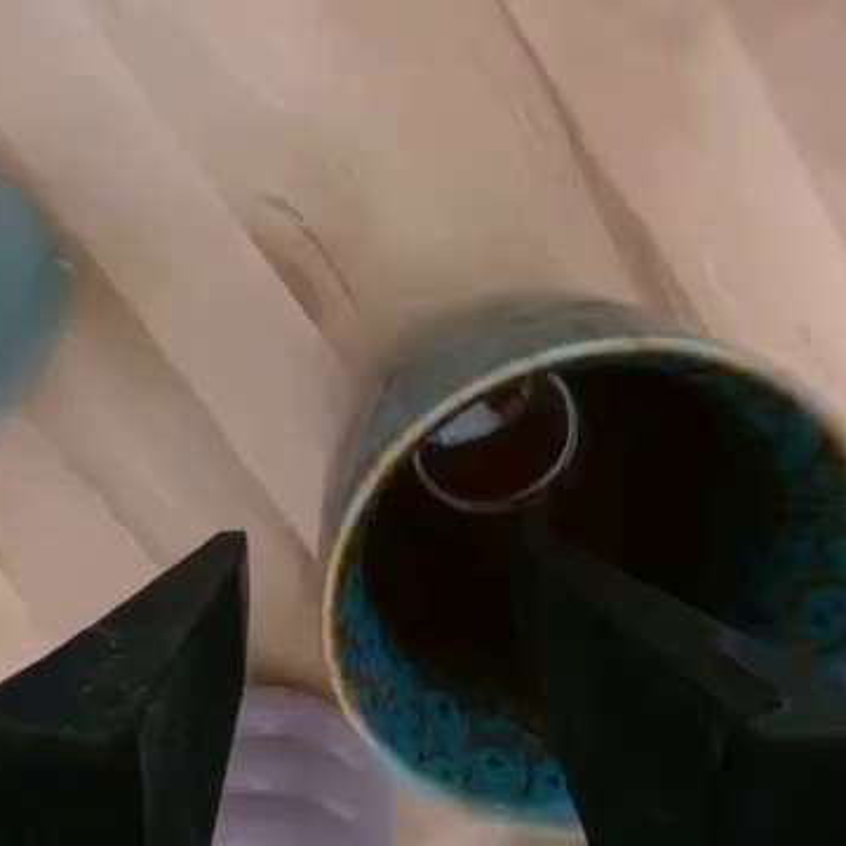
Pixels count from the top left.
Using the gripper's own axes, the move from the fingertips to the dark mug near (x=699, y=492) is 0.081 m right, 0.022 m down and 0.068 m forward.
